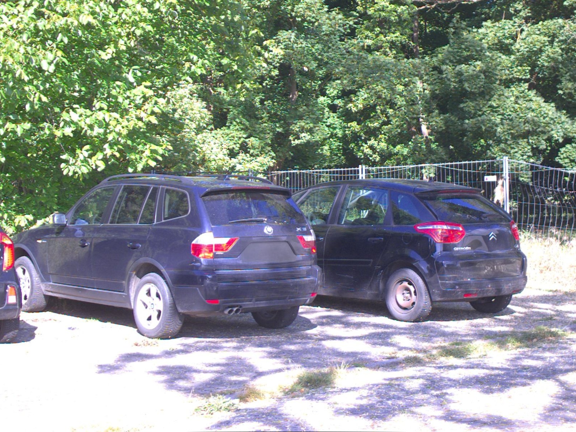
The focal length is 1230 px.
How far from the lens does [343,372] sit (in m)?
10.6

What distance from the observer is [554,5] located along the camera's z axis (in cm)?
4243

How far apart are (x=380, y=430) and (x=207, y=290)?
4.30 meters

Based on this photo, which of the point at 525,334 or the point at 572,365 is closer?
the point at 572,365

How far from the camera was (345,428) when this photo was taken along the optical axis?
26.8ft

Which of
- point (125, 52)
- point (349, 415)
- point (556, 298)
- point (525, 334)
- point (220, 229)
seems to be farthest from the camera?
point (125, 52)

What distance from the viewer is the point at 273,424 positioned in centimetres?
834

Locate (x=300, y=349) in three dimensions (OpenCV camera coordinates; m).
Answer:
(0.12, 1.30, 12.09)

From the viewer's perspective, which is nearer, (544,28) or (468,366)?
(468,366)

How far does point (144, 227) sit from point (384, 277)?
3142 mm

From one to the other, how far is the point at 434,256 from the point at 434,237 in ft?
0.77

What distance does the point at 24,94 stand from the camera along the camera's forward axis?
18.1 m

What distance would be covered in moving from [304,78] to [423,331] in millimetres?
26542

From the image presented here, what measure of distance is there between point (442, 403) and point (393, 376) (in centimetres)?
165

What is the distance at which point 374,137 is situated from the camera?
1588 inches

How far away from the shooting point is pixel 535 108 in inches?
1472

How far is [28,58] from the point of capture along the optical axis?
17581mm

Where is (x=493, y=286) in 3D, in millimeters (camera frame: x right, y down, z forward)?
(2362, 801, 14209)

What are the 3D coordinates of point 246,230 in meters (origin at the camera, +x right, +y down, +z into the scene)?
(-0.42, 0.14, 12.35)

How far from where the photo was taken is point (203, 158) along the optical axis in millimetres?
31248

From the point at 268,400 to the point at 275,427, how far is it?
108 centimetres

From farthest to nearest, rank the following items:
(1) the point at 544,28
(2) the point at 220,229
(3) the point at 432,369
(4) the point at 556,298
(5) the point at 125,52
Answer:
(1) the point at 544,28
(5) the point at 125,52
(4) the point at 556,298
(2) the point at 220,229
(3) the point at 432,369

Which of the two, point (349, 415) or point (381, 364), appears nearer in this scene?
point (349, 415)
